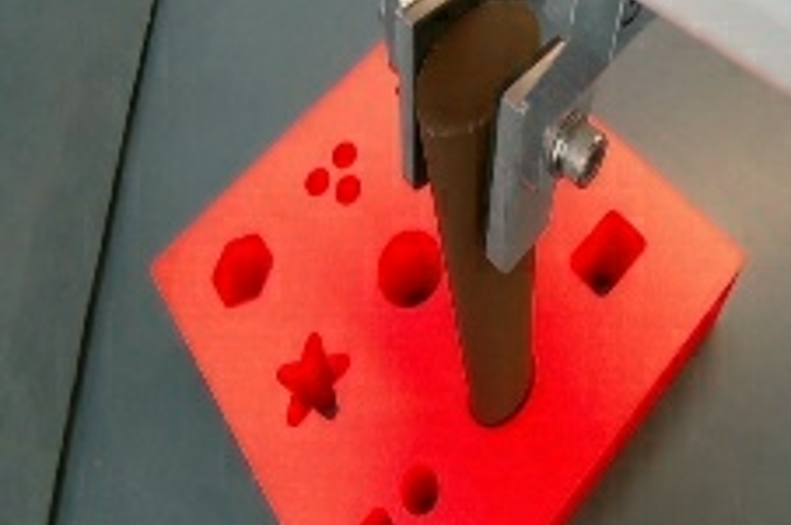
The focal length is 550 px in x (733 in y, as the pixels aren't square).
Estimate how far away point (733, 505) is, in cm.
27.1
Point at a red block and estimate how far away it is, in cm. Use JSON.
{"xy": [411, 519], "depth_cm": 24.2}
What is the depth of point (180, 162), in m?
0.409
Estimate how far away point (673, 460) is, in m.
0.283
